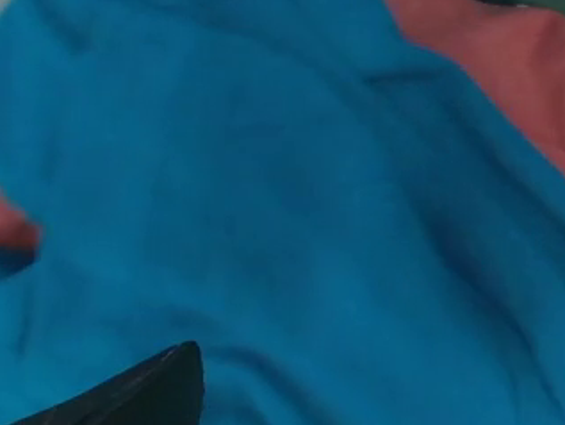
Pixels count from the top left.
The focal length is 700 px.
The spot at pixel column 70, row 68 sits 15.8 centimetres from the camera.
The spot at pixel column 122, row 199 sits 16.6 centimetres from the camera.
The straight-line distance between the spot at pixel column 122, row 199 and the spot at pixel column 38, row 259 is 2.9 centimetres.
